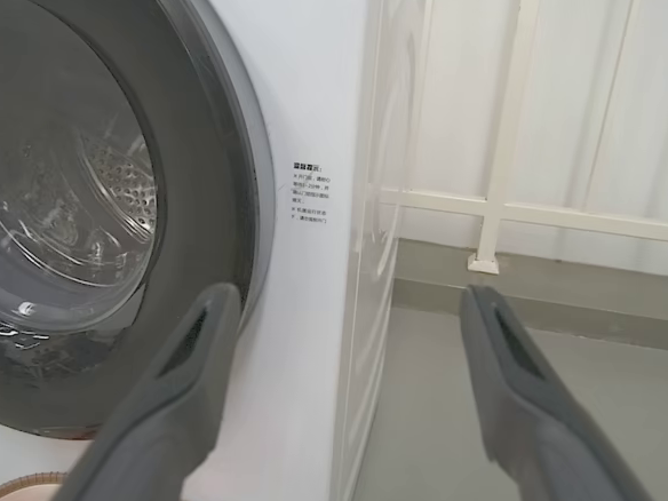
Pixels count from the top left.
larger camera distance the white railing at 630,221 or the spot at pixel 20,259: The white railing at 630,221.
the spot at pixel 531,203 / the white railing at 630,221 distance: 0.7 feet.
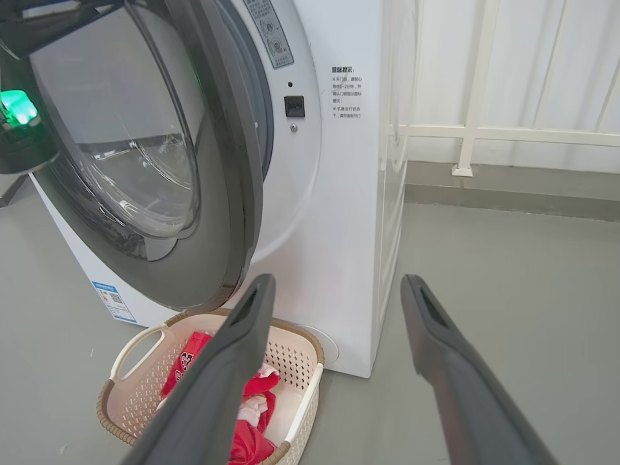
larger camera distance the machine at 341,227 or the white railing at 560,136: The white railing.
the basket at 109,401 / the door at 225,194 distance: 1.3 feet.
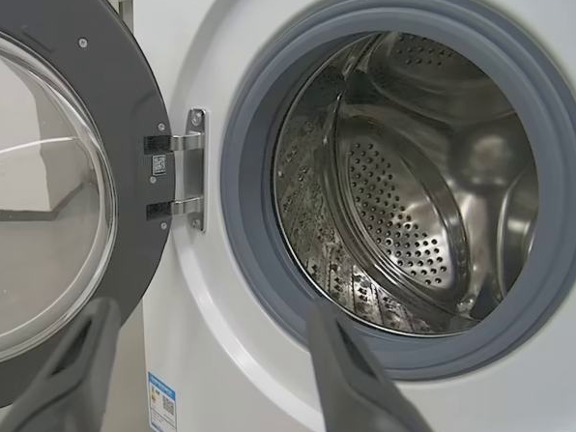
larger camera distance the spot at pixel 427,108 or the spot at pixel 277,65: The spot at pixel 427,108.
the spot at pixel 19,33 / the spot at pixel 427,108 distance: 1.8 feet.
